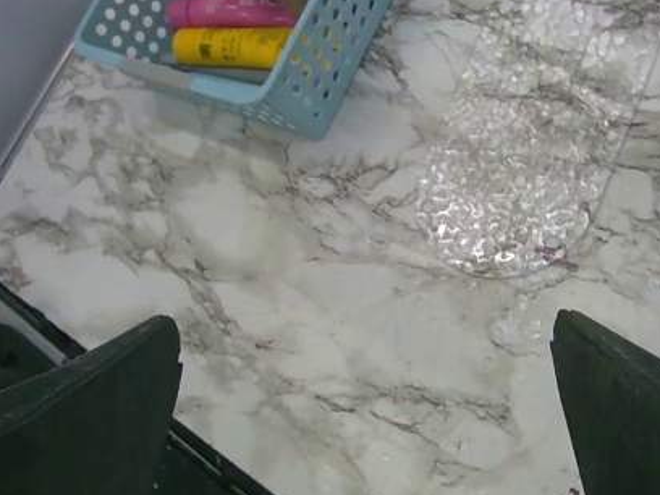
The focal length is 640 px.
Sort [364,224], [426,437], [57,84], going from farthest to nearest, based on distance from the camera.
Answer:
1. [57,84]
2. [364,224]
3. [426,437]

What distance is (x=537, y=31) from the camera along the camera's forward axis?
1.352 feet

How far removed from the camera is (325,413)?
0.404 metres

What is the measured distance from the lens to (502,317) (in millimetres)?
367

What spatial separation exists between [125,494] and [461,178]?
12.76 inches

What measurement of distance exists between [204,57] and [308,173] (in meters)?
0.143

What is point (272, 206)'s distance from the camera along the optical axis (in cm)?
47.5

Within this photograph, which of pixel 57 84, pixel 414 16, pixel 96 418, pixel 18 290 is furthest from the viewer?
pixel 57 84

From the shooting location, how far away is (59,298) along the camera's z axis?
1.821ft

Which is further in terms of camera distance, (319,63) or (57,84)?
(57,84)

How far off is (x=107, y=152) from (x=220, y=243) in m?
0.170

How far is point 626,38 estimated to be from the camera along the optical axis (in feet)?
1.249

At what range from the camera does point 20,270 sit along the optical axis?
1.938ft

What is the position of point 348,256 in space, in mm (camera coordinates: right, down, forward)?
(13, 6, 430)

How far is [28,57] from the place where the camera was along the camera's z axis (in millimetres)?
693

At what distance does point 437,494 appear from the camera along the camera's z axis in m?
0.355

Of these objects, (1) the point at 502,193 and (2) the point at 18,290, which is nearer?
(1) the point at 502,193

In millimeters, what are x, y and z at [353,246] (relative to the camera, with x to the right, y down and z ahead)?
(17, -1, 431)

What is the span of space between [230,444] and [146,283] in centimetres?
15.2

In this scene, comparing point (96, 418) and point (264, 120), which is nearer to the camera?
point (96, 418)

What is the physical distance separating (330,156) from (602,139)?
0.619ft

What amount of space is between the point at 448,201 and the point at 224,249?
0.177m

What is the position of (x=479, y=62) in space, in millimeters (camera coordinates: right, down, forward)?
(103, -127, 426)
